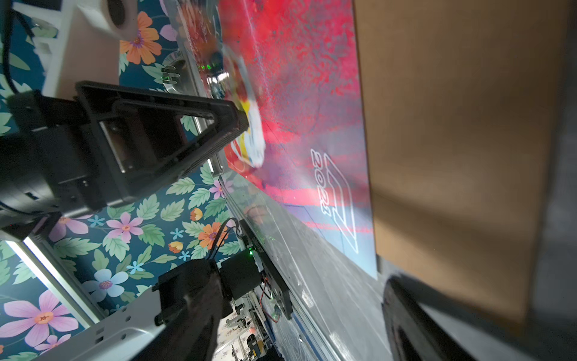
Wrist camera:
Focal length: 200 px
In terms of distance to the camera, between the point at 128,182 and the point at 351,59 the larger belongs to the point at 128,182.
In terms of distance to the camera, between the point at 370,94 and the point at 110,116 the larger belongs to the point at 110,116.
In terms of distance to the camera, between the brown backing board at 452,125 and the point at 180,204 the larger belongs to the point at 180,204.
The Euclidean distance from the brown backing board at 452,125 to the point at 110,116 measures 168 mm.
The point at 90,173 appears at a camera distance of 120 mm.
